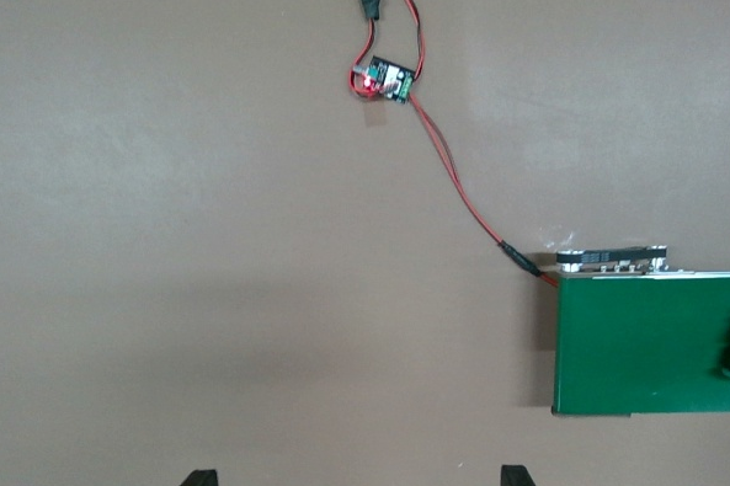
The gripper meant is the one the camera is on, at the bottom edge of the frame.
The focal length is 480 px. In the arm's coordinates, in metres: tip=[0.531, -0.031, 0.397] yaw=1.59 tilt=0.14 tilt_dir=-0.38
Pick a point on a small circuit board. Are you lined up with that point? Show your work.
Small circuit board: pixel (384, 78)
Where the gripper would land: (402, 276)
Error right in the picture ≈ -0.016 m
Error up in the picture ≈ 0.215 m
Picture right, in the arm's axes = (cos(yaw), sin(yaw)) = (cos(1.59), sin(1.59)) = (-0.019, 1.000)
Picture up, in the arm's axes = (-sin(yaw), cos(yaw)) = (-1.000, -0.019)
Move = error right × picture right + error up × picture up = -0.016 × (-0.019, 1.000) + 0.215 × (-1.000, -0.019) = (-0.215, -0.020) m
Target = tip + move = (0.531, -0.031) + (-0.215, -0.020) = (0.316, -0.051) m
Length of the move = √((-0.215)² + (-0.020)²) = 0.216 m
Lined up (within 0.02 m)? 0.216 ≥ 0.02, so no
